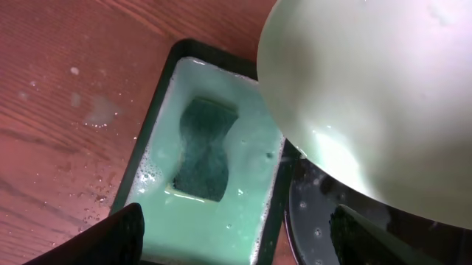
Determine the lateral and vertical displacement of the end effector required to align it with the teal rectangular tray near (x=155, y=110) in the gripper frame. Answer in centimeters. 10.1 centimeters left and 3.3 centimeters down
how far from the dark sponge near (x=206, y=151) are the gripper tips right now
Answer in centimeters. 21.3 centimeters
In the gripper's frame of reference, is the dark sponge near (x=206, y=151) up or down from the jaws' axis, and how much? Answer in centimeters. 8.3 centimeters down
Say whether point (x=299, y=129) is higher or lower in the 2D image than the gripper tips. higher
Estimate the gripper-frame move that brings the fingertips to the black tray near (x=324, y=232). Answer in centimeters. 12.2 centimeters right, 19.8 centimeters down and 16.7 centimeters forward
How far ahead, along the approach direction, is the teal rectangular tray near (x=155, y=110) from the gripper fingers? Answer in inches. 8.2 inches
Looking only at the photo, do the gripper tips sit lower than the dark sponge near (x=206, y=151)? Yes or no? yes
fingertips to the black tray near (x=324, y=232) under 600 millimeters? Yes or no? yes
